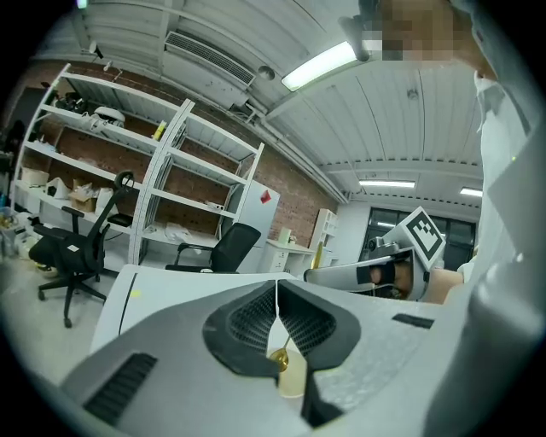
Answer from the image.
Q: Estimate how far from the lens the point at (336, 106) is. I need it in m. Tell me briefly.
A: The point at (336, 106) is at a depth of 1.43m.
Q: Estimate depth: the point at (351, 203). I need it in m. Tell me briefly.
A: Measured from the camera, the point at (351, 203) is 4.33m away.
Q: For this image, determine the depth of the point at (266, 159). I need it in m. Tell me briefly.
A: From the lens, the point at (266, 159) is about 2.44m away.
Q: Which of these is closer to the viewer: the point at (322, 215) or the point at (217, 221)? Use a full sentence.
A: Of the point at (322, 215) and the point at (217, 221), the camera is closer to the point at (217, 221).
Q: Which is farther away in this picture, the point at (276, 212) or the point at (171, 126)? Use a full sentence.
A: Between the point at (171, 126) and the point at (276, 212), the one that lies farther from the camera is the point at (276, 212).
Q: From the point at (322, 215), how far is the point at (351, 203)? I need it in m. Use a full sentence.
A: The 3D distance between the point at (322, 215) and the point at (351, 203) comes to 1.63m.
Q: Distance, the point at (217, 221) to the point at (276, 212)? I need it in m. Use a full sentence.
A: In the real scene, the point at (217, 221) and the point at (276, 212) are separated by 1.27m, point to point.
